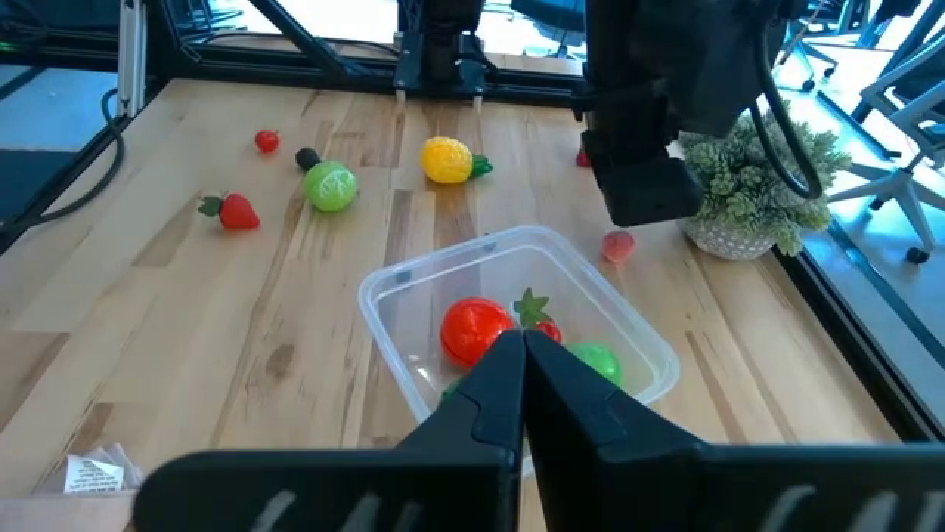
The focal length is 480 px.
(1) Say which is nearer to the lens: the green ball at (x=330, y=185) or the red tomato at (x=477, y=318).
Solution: The red tomato
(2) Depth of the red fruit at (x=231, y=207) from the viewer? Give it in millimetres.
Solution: Approx. 434 millimetres
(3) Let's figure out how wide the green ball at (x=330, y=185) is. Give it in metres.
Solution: Approx. 0.050 metres
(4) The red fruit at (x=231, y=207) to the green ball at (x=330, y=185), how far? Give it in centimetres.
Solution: Approx. 9.0 centimetres
